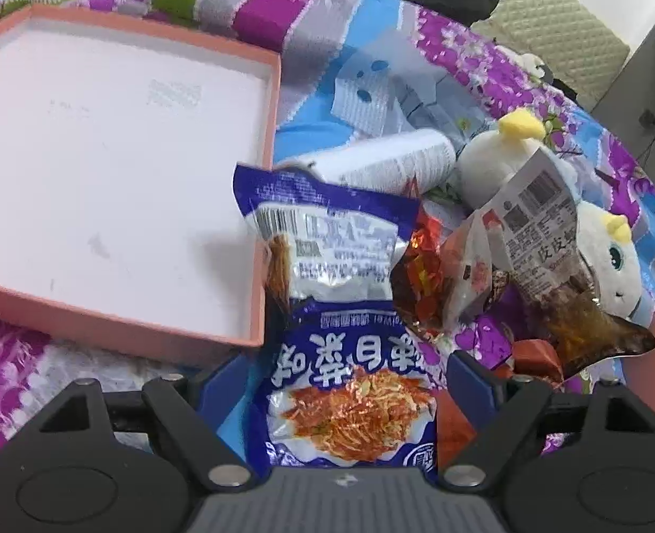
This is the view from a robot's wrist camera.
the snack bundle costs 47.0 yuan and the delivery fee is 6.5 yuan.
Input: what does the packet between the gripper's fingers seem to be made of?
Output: it looks like shiny, flexible plastic.
Input: Please tell me the depth of the white plush toy near (610, 254) as seen from the camera. (Unit: cm) Answer in a sentence.
Output: I'd say 27.8 centimeters.
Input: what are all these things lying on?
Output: they're on a colorful patterned bed cover with flowers on it.
Input: From where this photo was taken, how far away is the blue snack packet near (343, 339)? (Unit: cm) Tell me briefly.
Output: Somewhere near 18.7 centimeters.
Input: please estimate depth for the barcode label near (546, 227)
(Unit: cm) Tell me briefly.
Output: Somewhere near 27.4 centimeters.
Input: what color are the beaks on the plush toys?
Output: yellow
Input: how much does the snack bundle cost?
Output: 47.0 yuan
